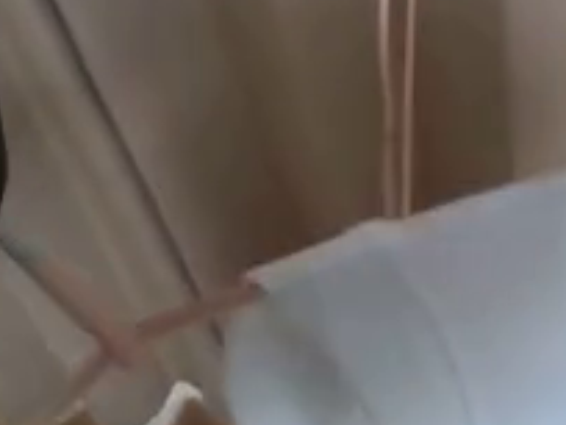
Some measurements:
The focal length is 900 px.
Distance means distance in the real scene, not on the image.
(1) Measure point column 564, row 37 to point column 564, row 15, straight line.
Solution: The straight-line distance between point column 564, row 37 and point column 564, row 15 is 3.0 centimetres.
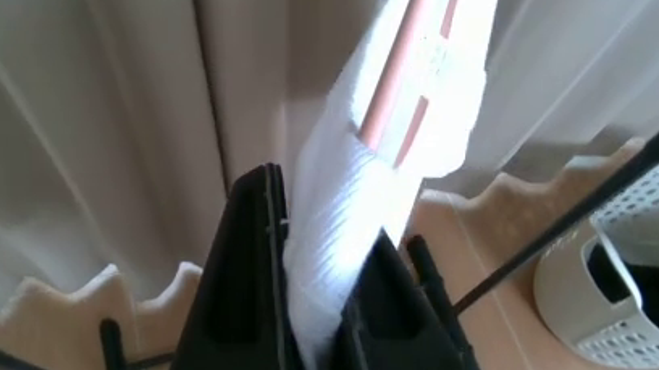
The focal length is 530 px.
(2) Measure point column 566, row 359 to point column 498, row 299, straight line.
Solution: The straight-line distance between point column 566, row 359 and point column 498, row 299 is 18.6 centimetres.
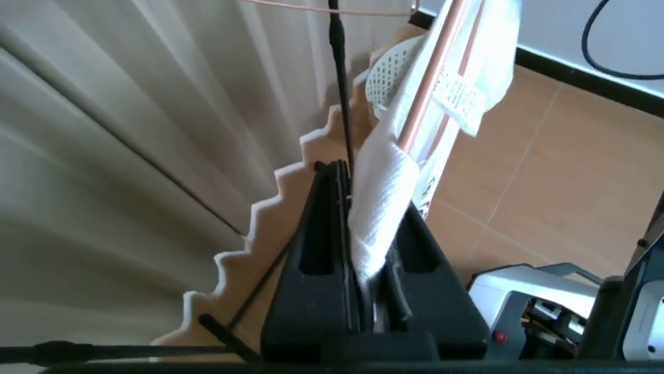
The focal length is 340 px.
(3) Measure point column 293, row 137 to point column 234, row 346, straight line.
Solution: The straight-line distance between point column 293, row 137 and point column 234, row 346 is 80.1 centimetres.
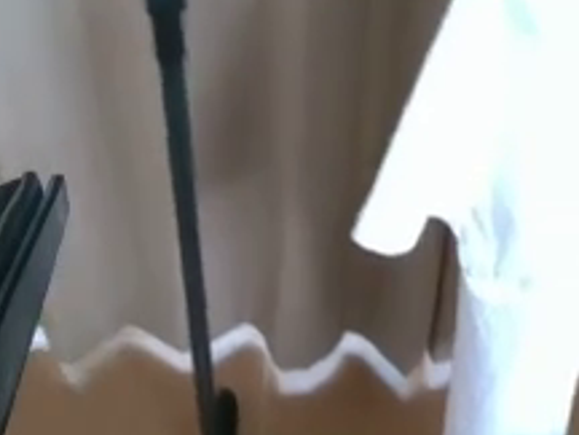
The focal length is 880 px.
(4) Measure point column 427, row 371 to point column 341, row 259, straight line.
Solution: The straight-line distance between point column 427, row 371 and point column 341, row 259 is 27.0 centimetres.
